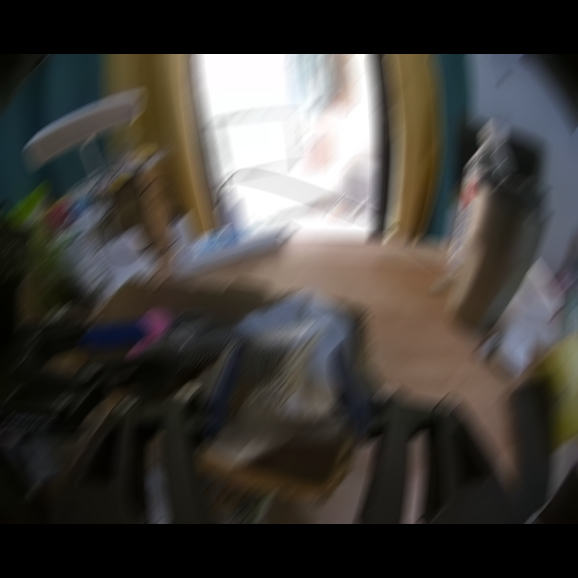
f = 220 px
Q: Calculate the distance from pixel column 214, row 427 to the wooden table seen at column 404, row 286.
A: 10.8 in.
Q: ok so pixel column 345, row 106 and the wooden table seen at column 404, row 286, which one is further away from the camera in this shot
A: Pixel column 345, row 106.
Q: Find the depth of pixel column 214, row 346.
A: 6.6 in.
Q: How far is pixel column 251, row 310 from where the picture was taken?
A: 7.4 in.
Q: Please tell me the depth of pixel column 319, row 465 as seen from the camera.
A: 4.9 in.
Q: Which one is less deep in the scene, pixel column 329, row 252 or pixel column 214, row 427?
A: Pixel column 214, row 427.
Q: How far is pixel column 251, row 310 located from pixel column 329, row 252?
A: 7.8 in.
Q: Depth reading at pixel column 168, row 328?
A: 6.8 in.
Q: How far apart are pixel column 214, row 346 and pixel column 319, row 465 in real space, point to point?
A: 4.9 in.
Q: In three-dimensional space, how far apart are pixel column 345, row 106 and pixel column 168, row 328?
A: 61.8 in.
